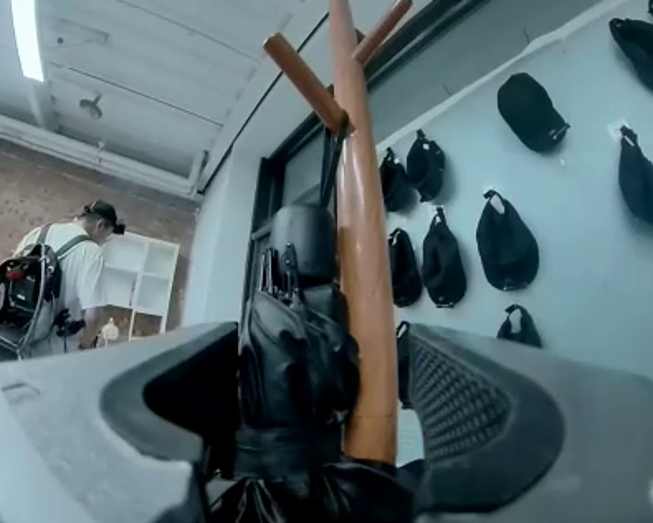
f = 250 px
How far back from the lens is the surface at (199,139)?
The estimated depth of the surface at (199,139) from the camera is 2.076 metres.

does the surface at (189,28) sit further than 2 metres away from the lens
No.

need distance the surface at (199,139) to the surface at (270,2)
In the real scene, the surface at (199,139) and the surface at (270,2) are separated by 1.521 metres, point to point.

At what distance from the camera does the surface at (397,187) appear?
From the lens, the surface at (397,187) is about 0.860 metres away.

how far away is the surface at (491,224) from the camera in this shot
The z-distance from the camera to the surface at (491,224) is 0.588 metres.

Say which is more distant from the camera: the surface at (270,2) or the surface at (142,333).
Given the surface at (270,2) and the surface at (142,333), the farther one from the lens is the surface at (142,333).

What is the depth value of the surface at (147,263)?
From the viewpoint of this photo, the surface at (147,263) is 2.027 metres away.

